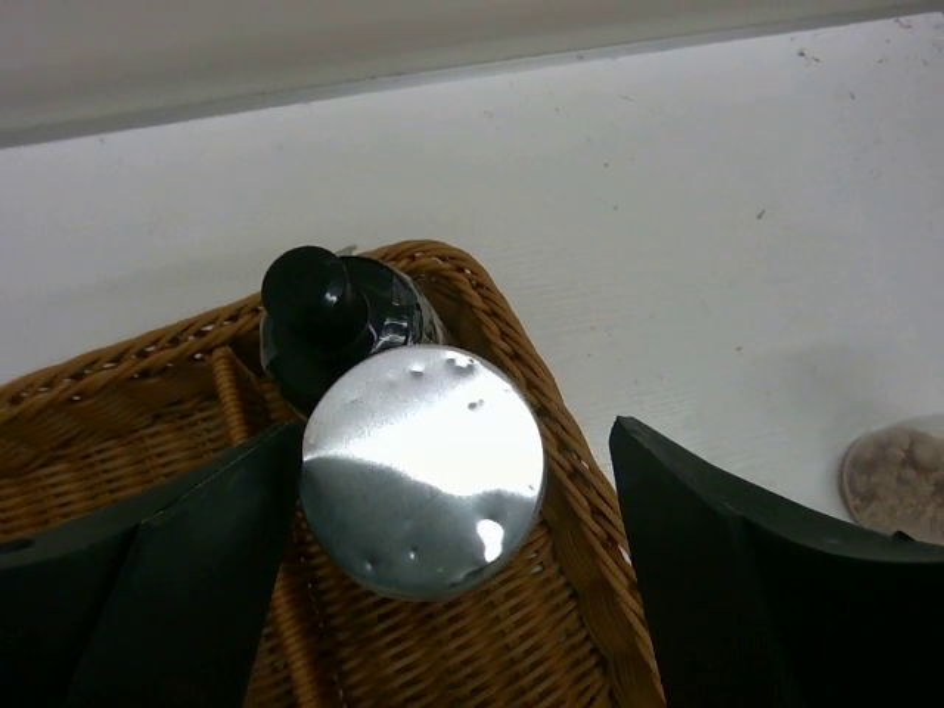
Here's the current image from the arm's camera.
The breadth of the grey-capped cylinder is about 55 mm.
The camera is separated from the wicker tray by 275 mm.
